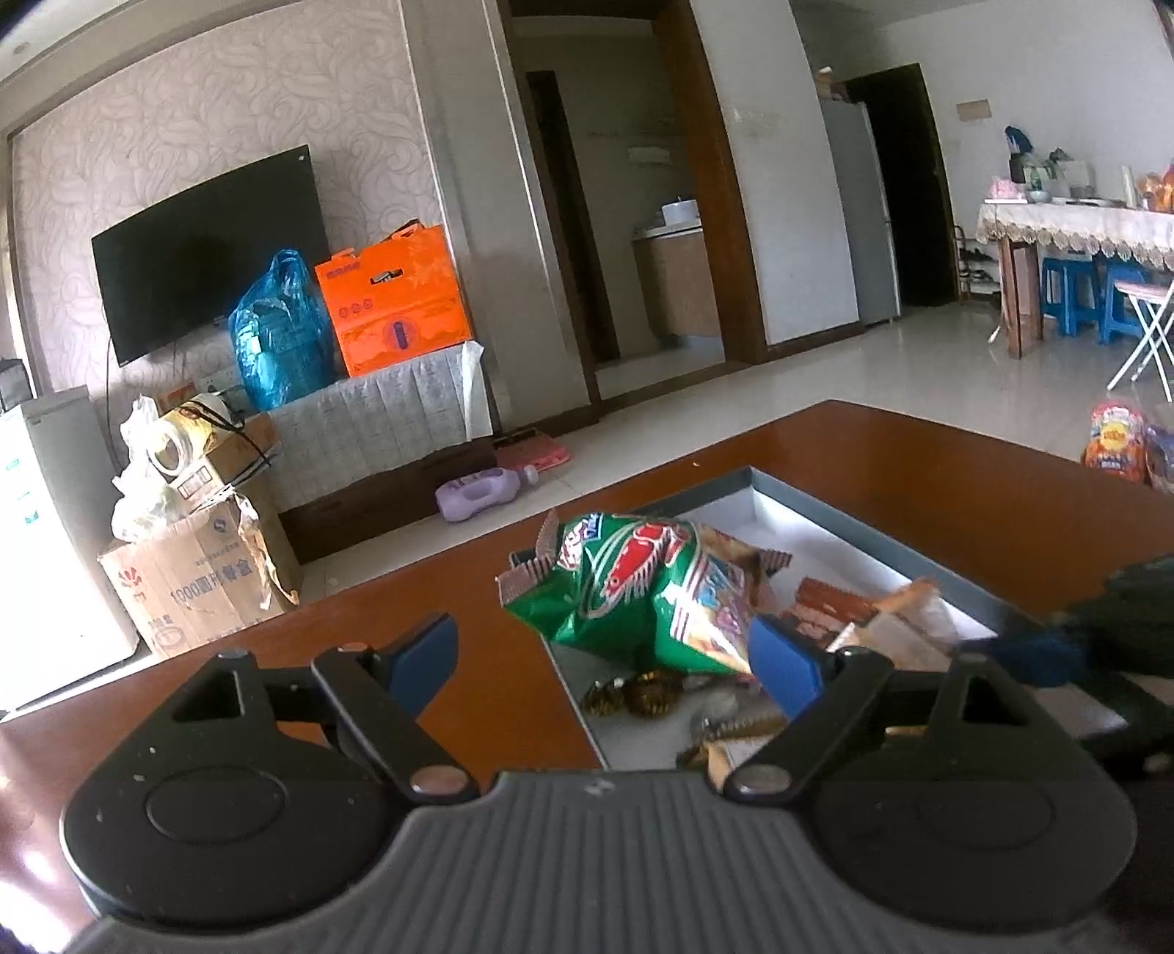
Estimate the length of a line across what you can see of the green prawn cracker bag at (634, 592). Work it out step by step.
Real size ≈ 7.0 cm
Opposite edges: (613, 660), (659, 518)
Apparent size = sqrt((659 - 613)^2 + (660 - 518)^2) = 149 px
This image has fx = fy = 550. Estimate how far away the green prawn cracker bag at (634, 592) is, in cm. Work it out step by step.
Depth = focal length * real size / apparent size = 550 * 7.0 / 149 = 25.8 cm
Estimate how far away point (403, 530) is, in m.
1.666
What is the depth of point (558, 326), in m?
2.159
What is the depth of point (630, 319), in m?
3.665
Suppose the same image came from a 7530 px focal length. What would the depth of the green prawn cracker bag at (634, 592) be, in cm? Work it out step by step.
Depth = focal length * real size / apparent size = 7530 * 7.0 / 149 = 353.8 cm
